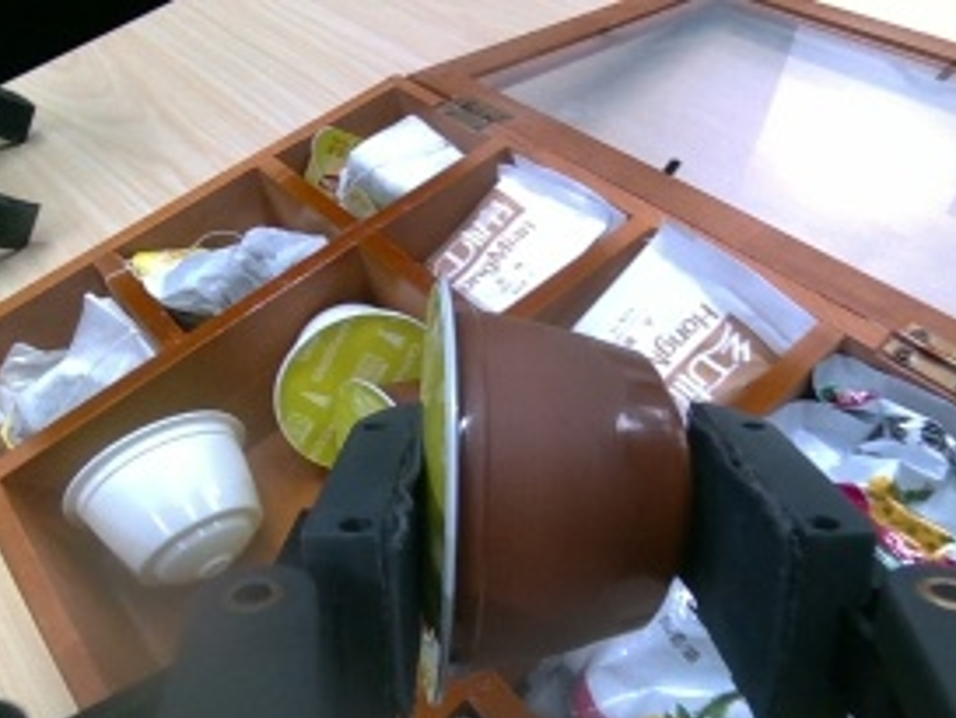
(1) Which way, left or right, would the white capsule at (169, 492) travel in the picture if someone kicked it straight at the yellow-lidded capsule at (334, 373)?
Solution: Right
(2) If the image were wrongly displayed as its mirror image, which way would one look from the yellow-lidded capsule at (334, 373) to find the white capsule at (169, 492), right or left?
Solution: Right
